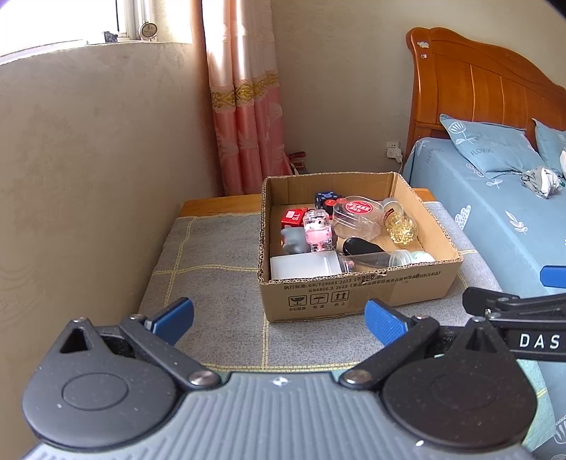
Prompt: Is point (205, 114) at less than 57 inches from the camera?
Response: Yes.

Prompt: Give me the depth of point (303, 110).
Response: 50.9 inches.

Prompt: What distance separates point (277, 20) from the camera?
Response: 38.5 inches.

Prompt: Taking point (385, 203) as the closer one, how much farther is point (217, 35)?
Response: 4.2 inches.

Prompt: Depth reading at point (127, 354)?
Response: 3.2 inches.

